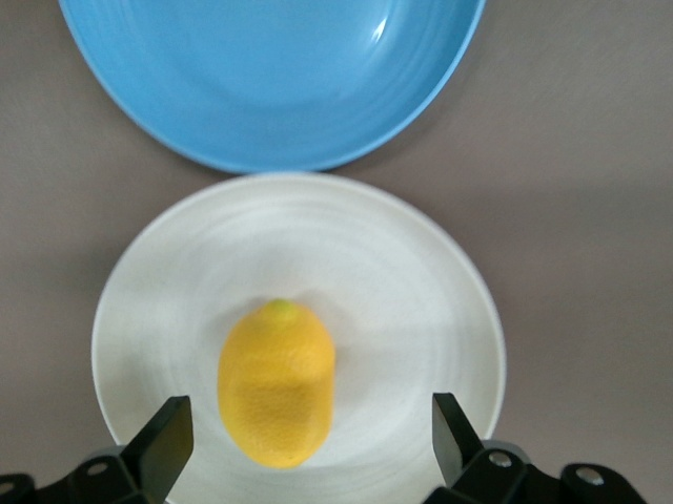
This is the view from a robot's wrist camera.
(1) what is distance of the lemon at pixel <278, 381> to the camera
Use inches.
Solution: 8
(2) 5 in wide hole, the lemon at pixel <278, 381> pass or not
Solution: Yes
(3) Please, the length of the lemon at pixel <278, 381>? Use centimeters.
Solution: 8
